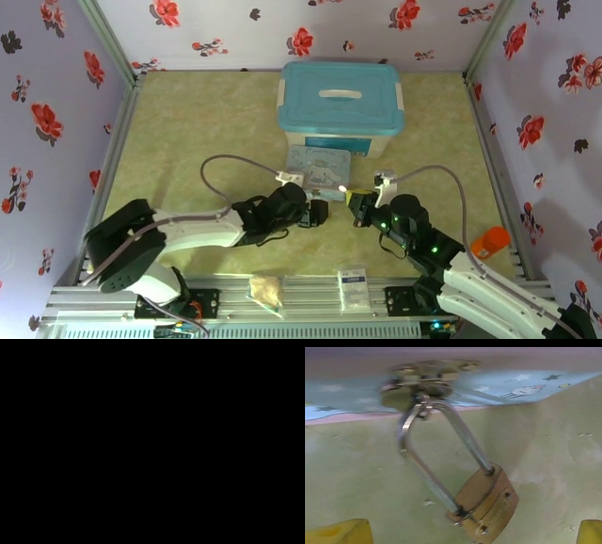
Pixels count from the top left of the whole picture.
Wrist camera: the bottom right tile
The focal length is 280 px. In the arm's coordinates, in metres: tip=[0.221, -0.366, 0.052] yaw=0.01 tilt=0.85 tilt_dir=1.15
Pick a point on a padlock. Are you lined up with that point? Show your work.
Padlock: at (484, 504)
Spot straight below the gripper: (455, 513)
Error right in the picture ≈ 0.011 m
Error up in the picture ≈ 0.004 m
Picture right, in the arm's axes = (cos(yaw), sin(yaw)) = (cos(0.01), sin(0.01)) = (1.000, 0.010)
Picture up, in the arm's axes = (-sin(yaw), cos(yaw)) = (-0.010, 1.000)
Move = error right × picture right + error up × picture up = 0.011 × (1.000, 0.010) + 0.004 × (-0.010, 1.000) = (0.011, 0.004) m
Goal = tip + move = (0.221, -0.366) + (0.011, 0.004) = (0.232, -0.362) m
Length of the move = √(0.011² + 0.004²) = 0.012 m
Lined up (within 0.02 m)? 0.012 < 0.02, so yes
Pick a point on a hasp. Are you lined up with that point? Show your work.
Hasp: at (422, 378)
Spot straight below the gripper: (455, 513)
Error right in the picture ≈ -0.026 m
Error up in the picture ≈ 0.036 m
Picture right, in the arm's axes = (cos(yaw), sin(yaw)) = (cos(0.01), sin(0.01)) = (1.000, 0.010)
Picture up, in the arm's axes = (-sin(yaw), cos(yaw)) = (-0.010, 1.000)
Move = error right × picture right + error up × picture up = -0.026 × (1.000, 0.010) + 0.036 × (-0.010, 1.000) = (-0.026, 0.036) m
Goal = tip + move = (0.221, -0.366) + (-0.026, 0.036) = (0.195, -0.330) m
Length of the move = √((-0.026)² + 0.036²) = 0.044 m
Lined up (within 0.02 m)? 0.044 ≥ 0.02, so no
